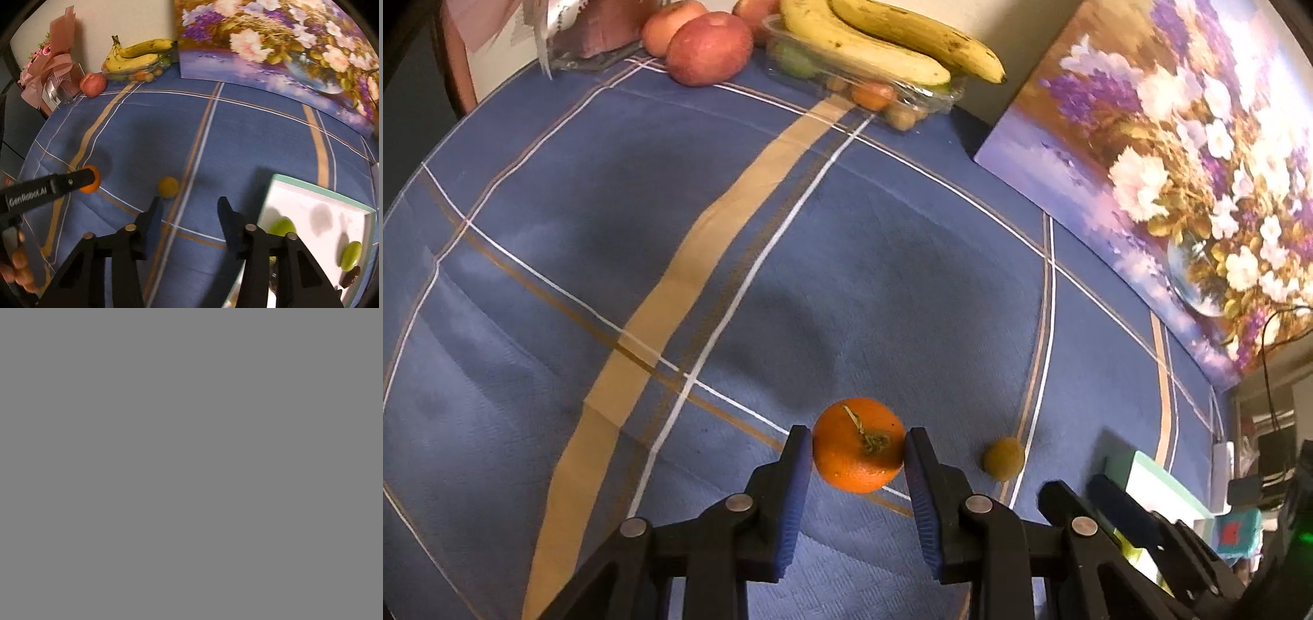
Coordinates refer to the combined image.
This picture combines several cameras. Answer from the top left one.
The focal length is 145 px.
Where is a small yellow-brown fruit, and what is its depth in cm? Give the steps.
Position in the image: (168, 187)
Opposite edges: (157, 187), (180, 187)
Size in the image = 180 - 157 = 23 px
Actual size ≈ 2.8 cm
Depth = focal length · actual size / size in the image = 145 · 2.8 / 23 = 17.7 cm
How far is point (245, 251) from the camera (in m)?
0.064
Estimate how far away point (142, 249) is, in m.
0.065
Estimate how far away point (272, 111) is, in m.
0.225
